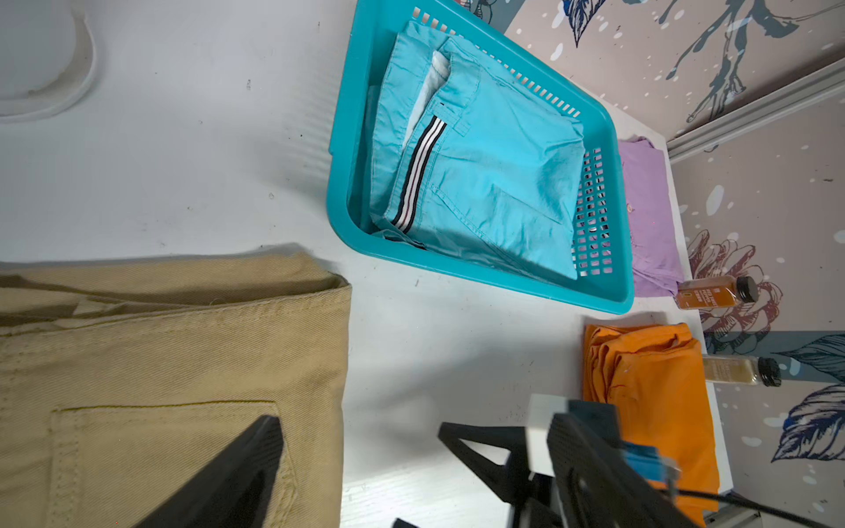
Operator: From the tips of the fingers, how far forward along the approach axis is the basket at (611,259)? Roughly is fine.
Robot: It's 25 cm.
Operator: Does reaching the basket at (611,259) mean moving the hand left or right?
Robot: Right, I think.
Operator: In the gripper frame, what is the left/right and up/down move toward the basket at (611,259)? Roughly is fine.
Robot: It's 23 cm to the right and 7 cm down in the gripper's frame.
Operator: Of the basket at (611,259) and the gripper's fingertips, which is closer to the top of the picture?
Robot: The basket at (611,259) is closer to the top edge than the gripper's fingertips.
